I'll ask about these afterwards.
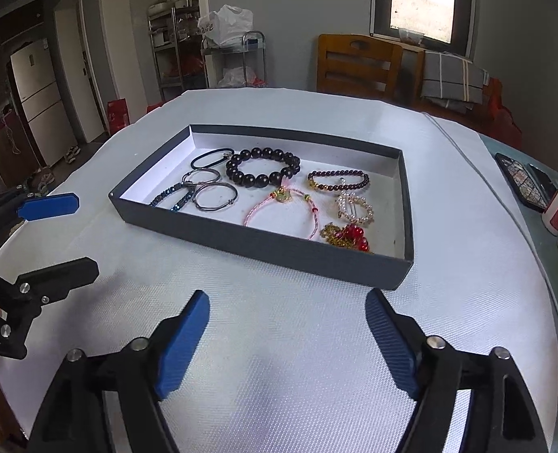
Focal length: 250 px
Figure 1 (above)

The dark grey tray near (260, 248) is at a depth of nineteen centimetres.
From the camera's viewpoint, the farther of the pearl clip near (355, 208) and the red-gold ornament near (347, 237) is the pearl clip.
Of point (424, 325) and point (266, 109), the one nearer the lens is point (424, 325).
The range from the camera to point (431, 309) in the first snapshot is seventeen centimetres.
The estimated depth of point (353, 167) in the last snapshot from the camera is thirty centimetres.
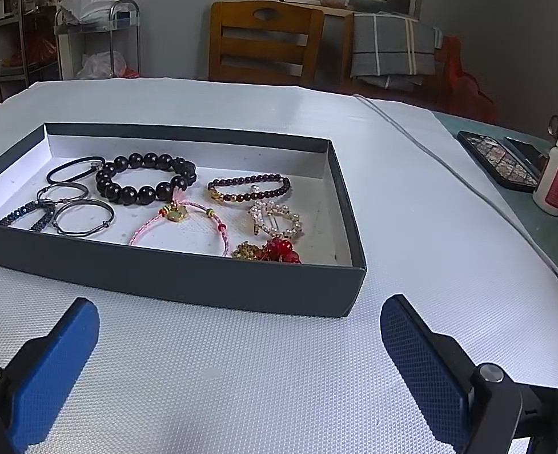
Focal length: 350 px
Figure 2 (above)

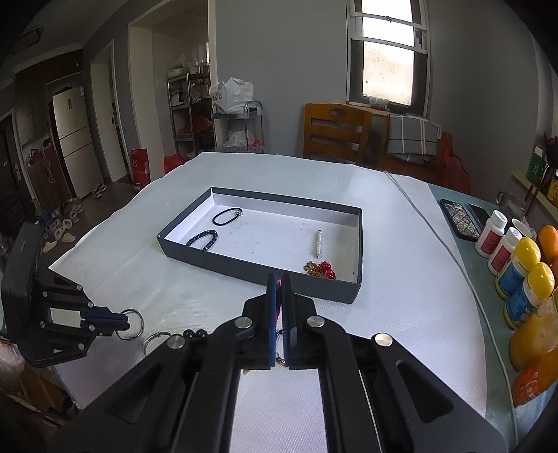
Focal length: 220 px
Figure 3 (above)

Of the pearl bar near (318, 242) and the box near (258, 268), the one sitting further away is the pearl bar.
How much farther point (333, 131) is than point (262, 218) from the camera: seventy-six centimetres.
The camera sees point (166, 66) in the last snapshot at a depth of one hundred seventy-three centimetres.
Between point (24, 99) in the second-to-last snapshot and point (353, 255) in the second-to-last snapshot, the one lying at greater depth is point (24, 99) in the second-to-last snapshot.
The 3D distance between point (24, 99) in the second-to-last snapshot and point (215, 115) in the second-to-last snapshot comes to thirty-eight centimetres.
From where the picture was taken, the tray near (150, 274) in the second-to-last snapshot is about eighteen centimetres away.
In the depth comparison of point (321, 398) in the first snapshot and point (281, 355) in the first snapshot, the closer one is point (321, 398) in the first snapshot.
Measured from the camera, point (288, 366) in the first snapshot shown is fifteen centimetres away.
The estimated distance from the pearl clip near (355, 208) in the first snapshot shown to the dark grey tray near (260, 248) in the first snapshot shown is eleven centimetres.
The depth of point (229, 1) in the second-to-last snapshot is one hundred six centimetres.
